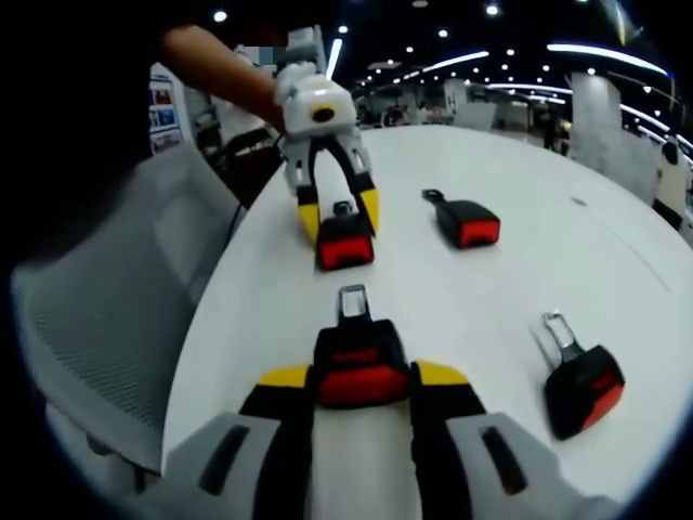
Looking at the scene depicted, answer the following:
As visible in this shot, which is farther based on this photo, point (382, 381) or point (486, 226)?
point (486, 226)

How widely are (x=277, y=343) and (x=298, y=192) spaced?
0.16 m

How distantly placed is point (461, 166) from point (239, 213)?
18.85 inches

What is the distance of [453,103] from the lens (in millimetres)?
4343

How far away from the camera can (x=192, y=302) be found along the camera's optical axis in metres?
0.22

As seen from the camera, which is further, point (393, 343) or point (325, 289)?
point (325, 289)

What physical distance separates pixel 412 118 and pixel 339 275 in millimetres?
5971

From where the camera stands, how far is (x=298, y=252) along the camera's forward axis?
24.6 cm

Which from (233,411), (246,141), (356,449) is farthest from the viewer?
(246,141)

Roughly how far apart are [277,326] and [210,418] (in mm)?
91

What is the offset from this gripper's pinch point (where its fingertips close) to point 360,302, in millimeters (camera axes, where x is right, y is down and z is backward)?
(0, -34, -39)

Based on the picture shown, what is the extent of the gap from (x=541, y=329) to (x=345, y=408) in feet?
0.47

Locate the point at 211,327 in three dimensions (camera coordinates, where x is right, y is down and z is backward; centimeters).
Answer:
(-13.0, 5.7, -17.3)

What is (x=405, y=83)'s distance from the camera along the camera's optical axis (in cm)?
450.2

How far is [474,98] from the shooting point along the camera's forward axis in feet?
13.06

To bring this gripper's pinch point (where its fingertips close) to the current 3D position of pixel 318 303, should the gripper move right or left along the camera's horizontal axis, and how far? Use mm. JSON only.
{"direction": "left", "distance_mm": 33}

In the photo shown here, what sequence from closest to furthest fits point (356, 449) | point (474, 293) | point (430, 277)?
point (356, 449)
point (474, 293)
point (430, 277)

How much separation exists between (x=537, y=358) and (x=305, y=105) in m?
0.28

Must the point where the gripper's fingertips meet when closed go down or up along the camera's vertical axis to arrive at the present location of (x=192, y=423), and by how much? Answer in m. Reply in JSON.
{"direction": "down", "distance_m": 0.049}

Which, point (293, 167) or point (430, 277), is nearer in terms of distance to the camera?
point (430, 277)

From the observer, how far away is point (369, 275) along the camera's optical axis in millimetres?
197

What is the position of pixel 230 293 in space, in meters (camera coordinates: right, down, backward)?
(-0.128, 0.029, -0.209)

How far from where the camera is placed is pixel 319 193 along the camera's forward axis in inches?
15.60

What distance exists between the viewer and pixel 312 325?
163 mm

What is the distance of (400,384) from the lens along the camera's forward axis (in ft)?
0.32

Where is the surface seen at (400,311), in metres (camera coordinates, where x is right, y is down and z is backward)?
(0.033, 0.034, -0.160)

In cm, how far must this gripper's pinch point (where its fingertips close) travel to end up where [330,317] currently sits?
5.1
